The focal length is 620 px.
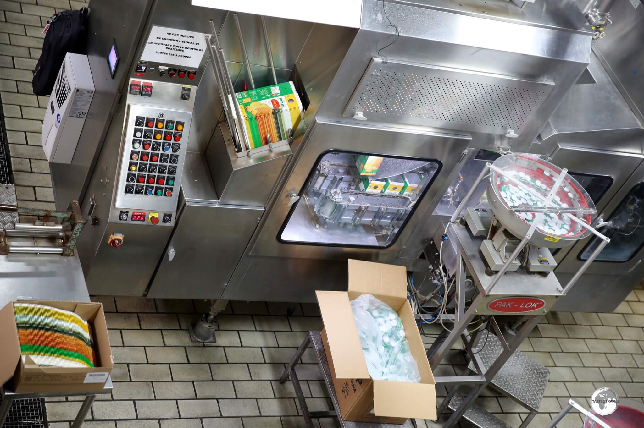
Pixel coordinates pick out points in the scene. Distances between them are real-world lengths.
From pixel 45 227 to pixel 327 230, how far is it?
1.77 meters

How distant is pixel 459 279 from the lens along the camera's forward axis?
3754 mm

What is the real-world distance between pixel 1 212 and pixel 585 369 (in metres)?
4.41

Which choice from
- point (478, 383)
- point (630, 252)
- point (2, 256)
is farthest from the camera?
point (630, 252)

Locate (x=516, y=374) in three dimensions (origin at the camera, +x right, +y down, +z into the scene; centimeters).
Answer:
(141, 116, 452)

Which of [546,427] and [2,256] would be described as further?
[546,427]

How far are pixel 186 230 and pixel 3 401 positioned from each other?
1.46 m

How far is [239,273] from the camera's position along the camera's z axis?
3.96m

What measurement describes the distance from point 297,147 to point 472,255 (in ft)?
4.02

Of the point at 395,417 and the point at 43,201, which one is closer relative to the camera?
the point at 395,417

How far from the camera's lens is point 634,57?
14.3ft

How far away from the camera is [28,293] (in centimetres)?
267

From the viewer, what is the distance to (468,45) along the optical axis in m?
3.28

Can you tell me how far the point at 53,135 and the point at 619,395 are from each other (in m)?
4.69

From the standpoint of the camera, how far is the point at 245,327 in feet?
14.3

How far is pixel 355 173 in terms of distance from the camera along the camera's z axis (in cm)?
384

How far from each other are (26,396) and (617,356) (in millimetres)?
4705

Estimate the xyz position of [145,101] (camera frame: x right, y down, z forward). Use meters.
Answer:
(-0.92, -0.58, 3.24)

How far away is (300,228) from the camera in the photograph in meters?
3.97

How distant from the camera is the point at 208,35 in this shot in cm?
312

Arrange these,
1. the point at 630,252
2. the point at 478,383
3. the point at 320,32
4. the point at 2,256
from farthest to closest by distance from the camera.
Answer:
the point at 630,252
the point at 478,383
the point at 320,32
the point at 2,256

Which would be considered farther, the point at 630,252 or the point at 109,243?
the point at 630,252

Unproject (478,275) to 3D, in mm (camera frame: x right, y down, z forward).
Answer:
(901, 357, 3602)
